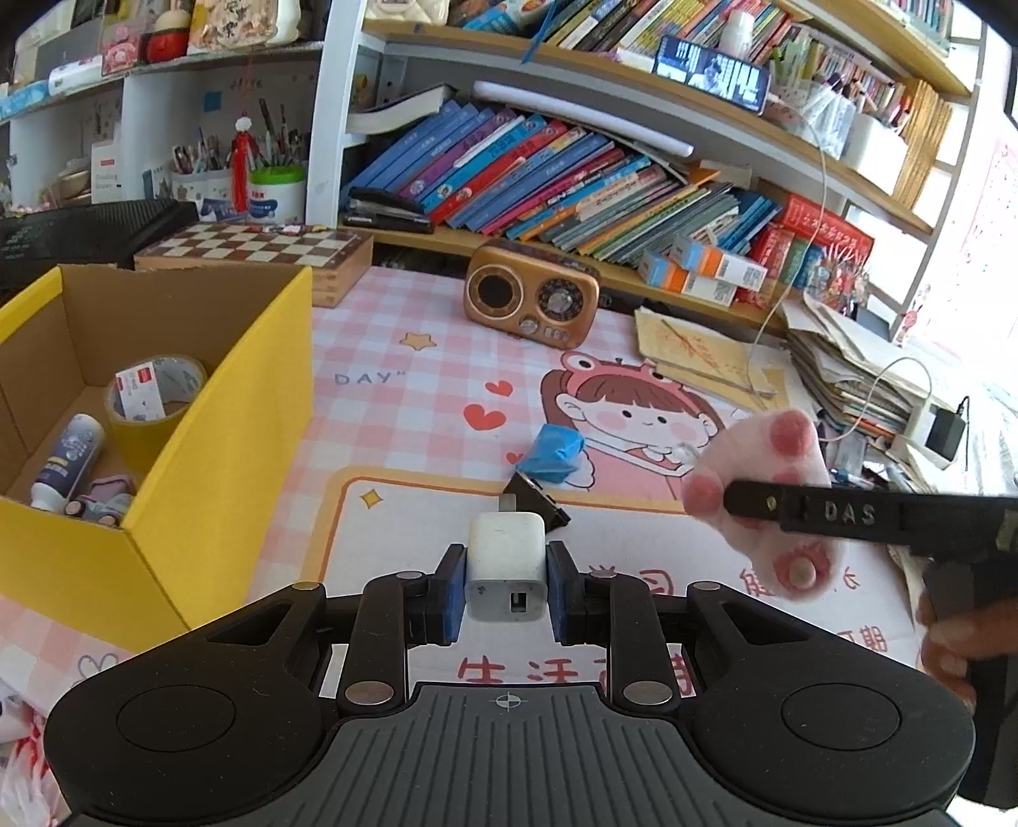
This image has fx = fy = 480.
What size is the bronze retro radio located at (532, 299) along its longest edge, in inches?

Approx. 5.4 inches.

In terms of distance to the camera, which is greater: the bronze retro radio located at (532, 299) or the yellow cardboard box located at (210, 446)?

The bronze retro radio.

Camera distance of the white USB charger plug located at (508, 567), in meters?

Approx. 0.130 meters.

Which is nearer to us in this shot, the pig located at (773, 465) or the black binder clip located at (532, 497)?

The pig.

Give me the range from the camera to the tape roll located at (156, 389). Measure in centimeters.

Approx. 26.1 centimeters.

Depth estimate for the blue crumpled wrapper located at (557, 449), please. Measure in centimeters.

Approx. 32.6 centimeters.

